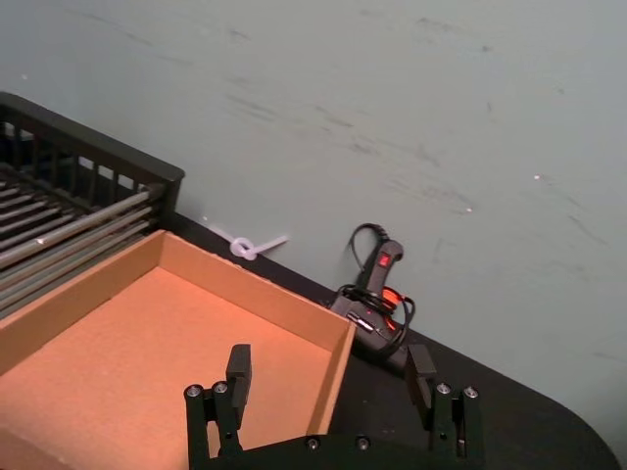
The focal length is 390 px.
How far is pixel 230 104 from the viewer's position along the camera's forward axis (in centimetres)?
40.8

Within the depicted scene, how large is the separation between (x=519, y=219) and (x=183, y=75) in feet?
1.223

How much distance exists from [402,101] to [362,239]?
0.143 meters

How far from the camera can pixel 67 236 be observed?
10.14 inches

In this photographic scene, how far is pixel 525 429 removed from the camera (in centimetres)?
35.8

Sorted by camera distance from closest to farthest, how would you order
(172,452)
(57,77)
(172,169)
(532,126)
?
1. (172,452)
2. (532,126)
3. (172,169)
4. (57,77)

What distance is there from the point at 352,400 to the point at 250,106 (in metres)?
0.302

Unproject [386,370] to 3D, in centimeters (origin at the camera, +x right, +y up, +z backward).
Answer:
(6.6, -12.2, -36.1)

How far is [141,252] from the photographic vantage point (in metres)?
0.339

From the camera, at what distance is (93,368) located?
0.864ft

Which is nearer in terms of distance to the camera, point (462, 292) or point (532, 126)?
point (532, 126)

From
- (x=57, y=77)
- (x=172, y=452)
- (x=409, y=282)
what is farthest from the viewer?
(x=57, y=77)

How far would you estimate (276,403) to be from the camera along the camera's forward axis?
0.291m

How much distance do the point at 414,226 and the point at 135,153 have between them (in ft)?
0.933

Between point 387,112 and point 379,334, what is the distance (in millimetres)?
206

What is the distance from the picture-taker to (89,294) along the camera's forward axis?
0.292m

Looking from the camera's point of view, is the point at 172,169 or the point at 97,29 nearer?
the point at 172,169

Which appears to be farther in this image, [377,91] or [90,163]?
[90,163]

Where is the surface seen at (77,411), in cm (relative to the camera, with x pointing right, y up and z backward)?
(-14.7, -10.6, -23.6)

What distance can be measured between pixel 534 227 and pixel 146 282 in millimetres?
362

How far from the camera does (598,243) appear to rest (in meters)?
0.342

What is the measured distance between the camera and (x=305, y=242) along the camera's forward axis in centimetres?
43.7

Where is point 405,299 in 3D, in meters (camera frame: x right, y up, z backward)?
(0.090, -0.059, -0.388)
